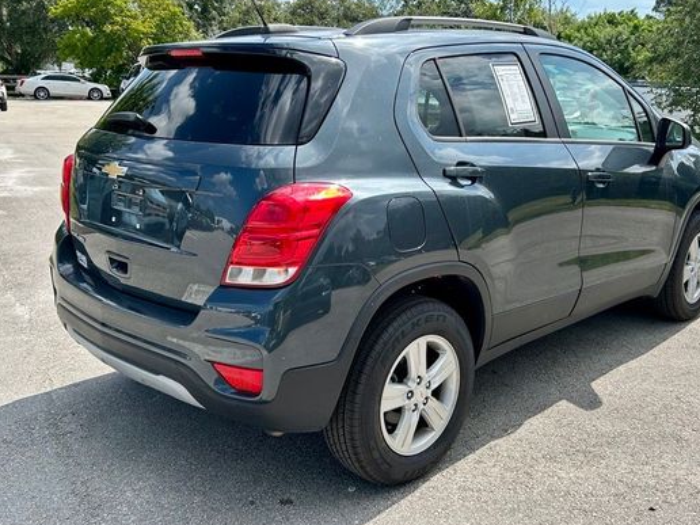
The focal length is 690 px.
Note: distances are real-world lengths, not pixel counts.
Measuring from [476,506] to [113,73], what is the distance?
3900 cm

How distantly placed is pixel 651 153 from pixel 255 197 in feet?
8.53

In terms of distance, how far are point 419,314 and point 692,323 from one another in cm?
288

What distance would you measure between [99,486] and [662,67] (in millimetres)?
12932

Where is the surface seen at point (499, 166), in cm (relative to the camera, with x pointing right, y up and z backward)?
(65, 42, -297)

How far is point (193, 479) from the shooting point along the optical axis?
292cm

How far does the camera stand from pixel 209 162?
8.16 ft

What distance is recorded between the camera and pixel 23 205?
27.5 feet

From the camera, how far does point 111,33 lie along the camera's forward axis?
3615 cm

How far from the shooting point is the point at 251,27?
10.4 ft

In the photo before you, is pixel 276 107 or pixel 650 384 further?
pixel 650 384

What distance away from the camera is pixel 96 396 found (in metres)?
3.62

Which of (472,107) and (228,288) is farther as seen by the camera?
(472,107)

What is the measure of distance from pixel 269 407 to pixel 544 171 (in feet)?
5.50

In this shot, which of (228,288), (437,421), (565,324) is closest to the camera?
(228,288)

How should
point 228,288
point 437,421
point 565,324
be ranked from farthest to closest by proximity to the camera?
point 565,324 > point 437,421 > point 228,288

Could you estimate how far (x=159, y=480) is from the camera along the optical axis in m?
2.91

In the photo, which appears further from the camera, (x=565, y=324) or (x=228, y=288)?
(x=565, y=324)

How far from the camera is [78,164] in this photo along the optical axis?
3.16 meters

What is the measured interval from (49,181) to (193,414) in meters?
7.91

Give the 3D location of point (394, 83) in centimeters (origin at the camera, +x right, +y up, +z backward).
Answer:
(17, 71, -272)

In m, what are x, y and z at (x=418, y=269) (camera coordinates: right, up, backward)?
(0.26, -0.03, -2.63)

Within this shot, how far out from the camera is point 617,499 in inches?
108
